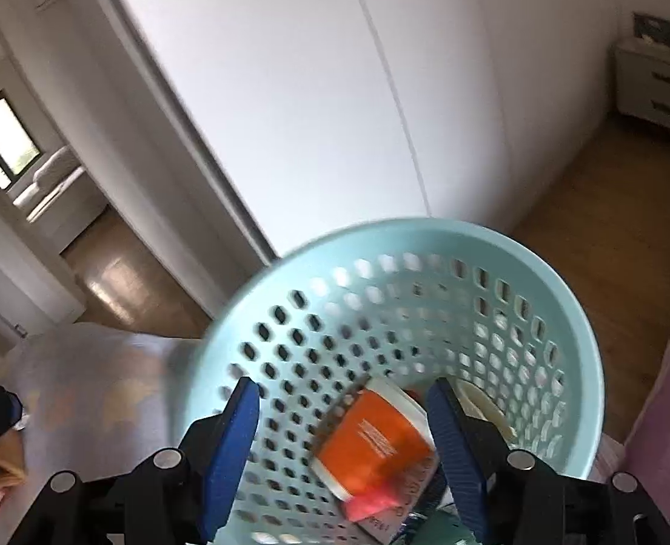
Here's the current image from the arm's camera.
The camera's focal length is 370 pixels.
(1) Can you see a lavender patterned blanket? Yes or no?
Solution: yes
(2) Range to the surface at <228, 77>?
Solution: around 0.443 m
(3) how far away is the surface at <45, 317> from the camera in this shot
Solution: around 1.852 m
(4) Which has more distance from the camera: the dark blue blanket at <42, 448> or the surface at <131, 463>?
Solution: I can't see the dark blue blanket here.
